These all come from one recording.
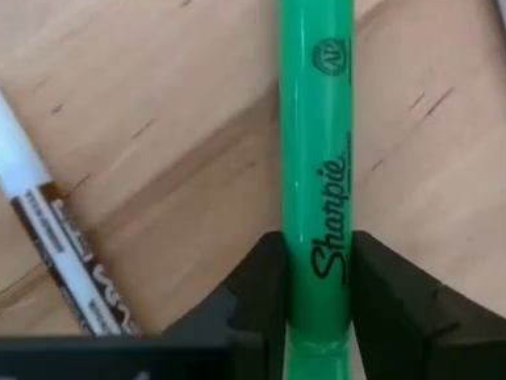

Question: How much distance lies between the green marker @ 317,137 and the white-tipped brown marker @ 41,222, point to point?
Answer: approx 0.059 m

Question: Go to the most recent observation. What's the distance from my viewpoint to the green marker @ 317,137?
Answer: 0.086 m or so.

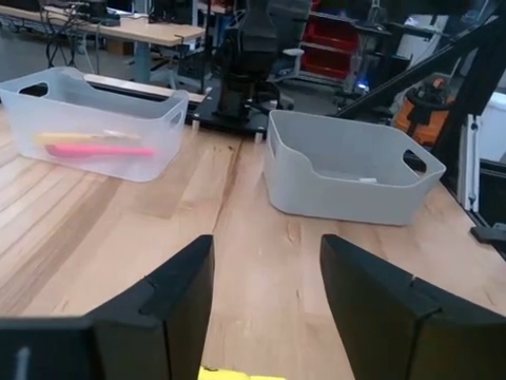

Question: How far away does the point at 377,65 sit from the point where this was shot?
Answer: It's roughly 3.599 m from the lens.

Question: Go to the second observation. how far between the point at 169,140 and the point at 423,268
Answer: Estimated: 0.320 m.

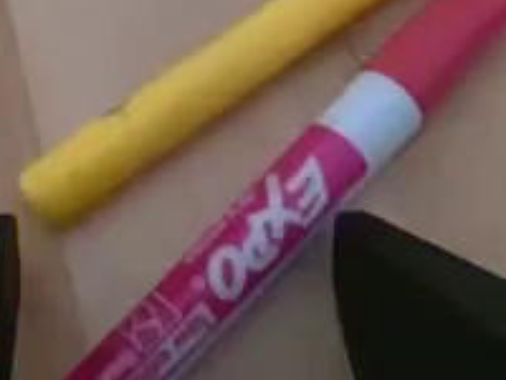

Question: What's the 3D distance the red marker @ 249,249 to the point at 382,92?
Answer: About 0.029 m apart.

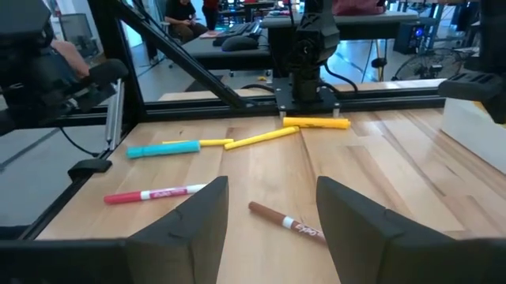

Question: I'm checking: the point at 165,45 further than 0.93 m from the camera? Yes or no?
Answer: No

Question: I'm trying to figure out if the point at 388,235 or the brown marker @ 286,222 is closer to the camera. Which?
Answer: Should be the point at 388,235.

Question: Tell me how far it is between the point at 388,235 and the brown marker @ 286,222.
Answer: ~0.227 m

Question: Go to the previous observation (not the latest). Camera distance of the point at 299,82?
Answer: 0.124 m from the camera.

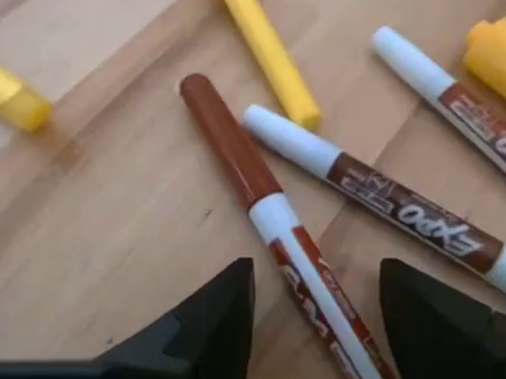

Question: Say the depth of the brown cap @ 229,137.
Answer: Roughly 0.114 m from the viewpoint.

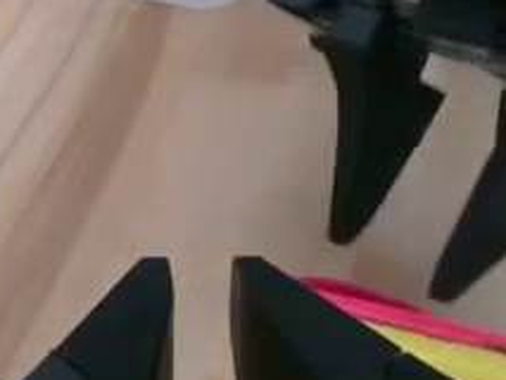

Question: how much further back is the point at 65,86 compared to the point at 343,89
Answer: The point at 65,86 sits 0.089 m further back.

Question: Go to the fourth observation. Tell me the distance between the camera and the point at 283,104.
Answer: Around 0.518 m.

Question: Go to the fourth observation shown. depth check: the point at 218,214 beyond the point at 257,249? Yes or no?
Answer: No

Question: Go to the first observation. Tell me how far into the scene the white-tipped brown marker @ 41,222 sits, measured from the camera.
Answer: Approximately 0.090 m.

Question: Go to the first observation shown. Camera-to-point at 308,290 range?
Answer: It's 0.089 m away.

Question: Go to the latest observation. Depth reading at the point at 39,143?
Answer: Depth: 0.348 m.

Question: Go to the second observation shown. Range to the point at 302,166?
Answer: The camera is 0.367 m from the point at 302,166.

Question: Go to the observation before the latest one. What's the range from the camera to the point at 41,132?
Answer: I'd estimate 0.126 m.

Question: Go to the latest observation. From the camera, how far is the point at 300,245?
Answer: Estimated at 0.319 m.

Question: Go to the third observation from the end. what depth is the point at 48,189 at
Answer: Estimated at 1.673 m.

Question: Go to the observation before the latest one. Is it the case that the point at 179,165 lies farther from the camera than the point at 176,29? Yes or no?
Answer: No

